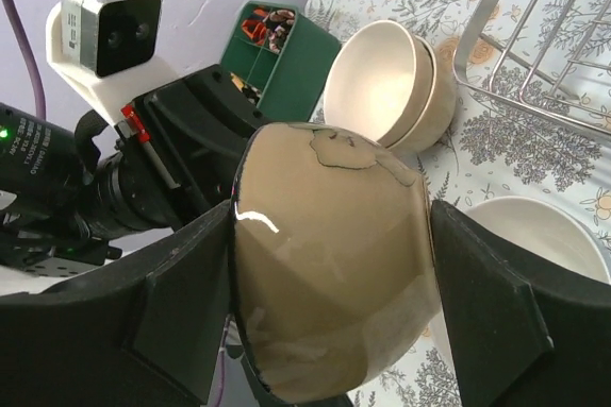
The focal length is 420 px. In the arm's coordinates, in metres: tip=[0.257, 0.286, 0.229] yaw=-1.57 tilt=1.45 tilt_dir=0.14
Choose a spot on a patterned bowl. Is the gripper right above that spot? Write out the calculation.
Patterned bowl: at (334, 287)
Going straight down, the gripper lands at: (586, 290)
Error right in the image ≈ 0.012 m (measured parallel to the ground, though from here the point appears left of the landing spot)
Error up in the image ≈ -0.030 m
Image right, in the arm's axes = (cos(yaw), sin(yaw)) = (cos(-1.57), sin(-1.57)) = (0.001, -1.000)
Image up, in the arm's axes = (-sin(yaw), cos(yaw)) = (1.000, 0.001)
Move = error right × image right + error up × image up = 0.012 × (0.001, -1.000) + (-0.030) × (1.000, 0.001) = (-0.030, -0.012) m
Target = tip + move = (0.257, 0.286) + (-0.030, -0.012) = (0.227, 0.274) m
Length of the move = √((-0.030)² + (-0.012)²) = 0.032 m
Lined up (within 0.02 m)? 0.032 ≥ 0.02, so no
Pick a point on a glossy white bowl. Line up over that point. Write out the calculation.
Glossy white bowl: at (379, 82)
Going straight down, the gripper lands at: (586, 290)
Error right in the image ≈ -0.124 m
Error up in the image ≈ 0.220 m
Image right, in the arm's axes = (cos(yaw), sin(yaw)) = (cos(-1.57), sin(-1.57)) = (0.001, -1.000)
Image up, in the arm's axes = (-sin(yaw), cos(yaw)) = (1.000, 0.001)
Move = error right × image right + error up × image up = -0.124 × (0.001, -1.000) + 0.220 × (1.000, 0.001) = (0.220, 0.124) m
Target = tip + move = (0.257, 0.286) + (0.220, 0.124) = (0.477, 0.410) m
Length of the move = √(0.220² + 0.124²) = 0.253 m
Lined up already (within 0.02 m)? 0.253 ≥ 0.02, so no
